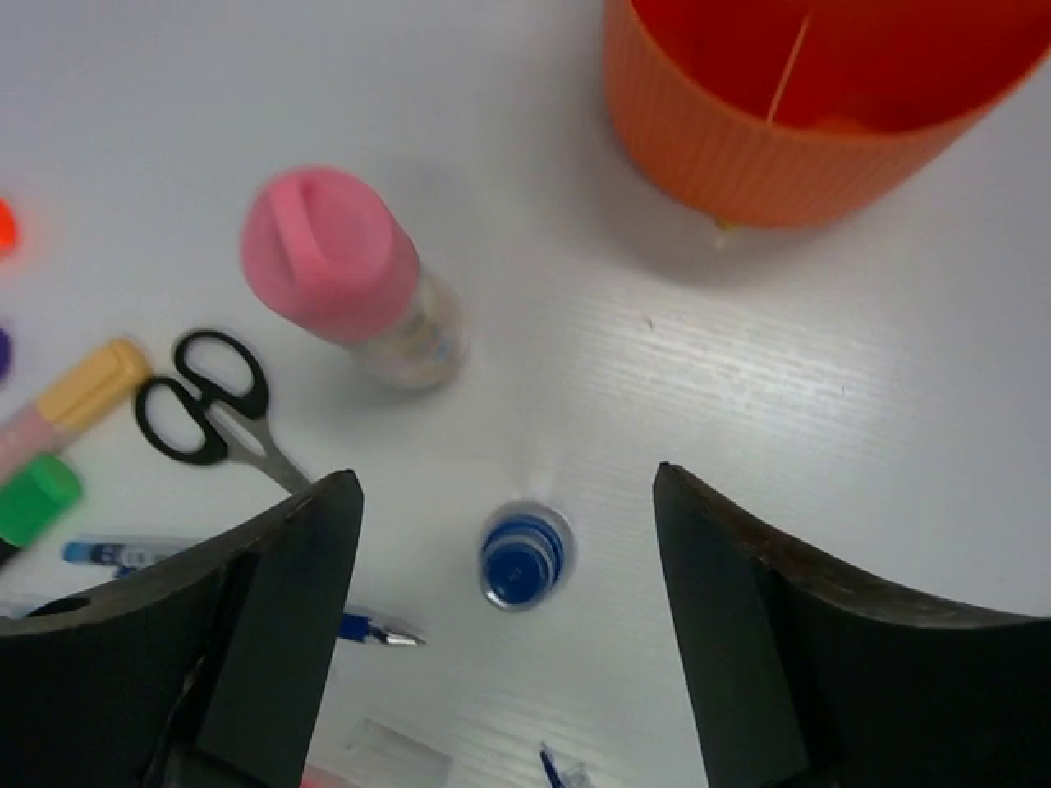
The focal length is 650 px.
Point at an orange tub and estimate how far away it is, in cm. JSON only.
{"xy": [772, 114], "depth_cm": 19.9}
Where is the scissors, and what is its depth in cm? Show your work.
Position in the image: (247, 409)
Edge pixels: (156, 448), (268, 401)
Apparent size = √((268 − 156)² + (448 − 401)²) = 121 px
Actual size ≈ 5.4 cm
Distance = focal length × actual size / apparent size = 650 × 5.4 / 121 = 29.0 cm
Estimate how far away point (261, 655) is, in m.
0.10
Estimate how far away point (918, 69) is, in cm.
22.6
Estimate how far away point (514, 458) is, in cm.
27.9
